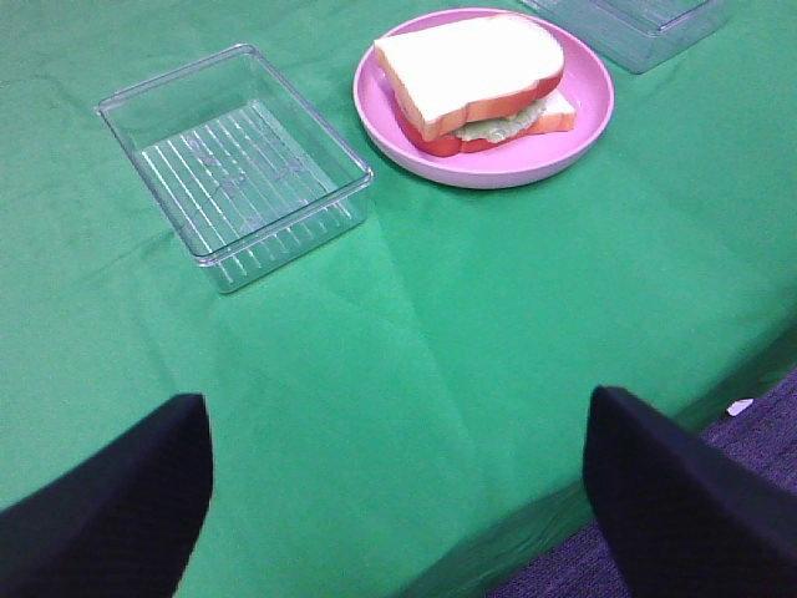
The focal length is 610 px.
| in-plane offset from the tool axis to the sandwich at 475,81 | right: 7 centimetres / up: 4 centimetres |
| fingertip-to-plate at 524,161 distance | 40 centimetres |
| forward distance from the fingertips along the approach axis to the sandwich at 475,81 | 39 centimetres |
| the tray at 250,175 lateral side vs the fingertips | left |
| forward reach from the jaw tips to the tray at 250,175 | 39 centimetres |
